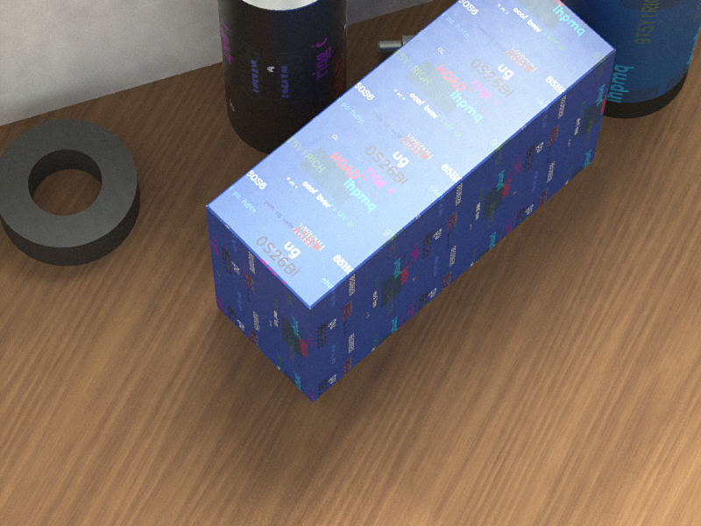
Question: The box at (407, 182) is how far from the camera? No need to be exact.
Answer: 962 millimetres

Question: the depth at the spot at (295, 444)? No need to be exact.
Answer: 1021 millimetres

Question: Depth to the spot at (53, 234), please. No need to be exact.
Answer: 1041 millimetres

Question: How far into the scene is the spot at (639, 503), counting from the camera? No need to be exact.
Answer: 1011 millimetres

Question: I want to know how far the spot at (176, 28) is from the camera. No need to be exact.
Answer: 1060 millimetres

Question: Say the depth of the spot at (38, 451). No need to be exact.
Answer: 1020 millimetres

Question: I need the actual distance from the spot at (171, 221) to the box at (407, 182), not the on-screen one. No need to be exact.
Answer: 144 millimetres

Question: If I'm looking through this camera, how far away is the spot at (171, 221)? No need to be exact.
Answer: 1065 millimetres

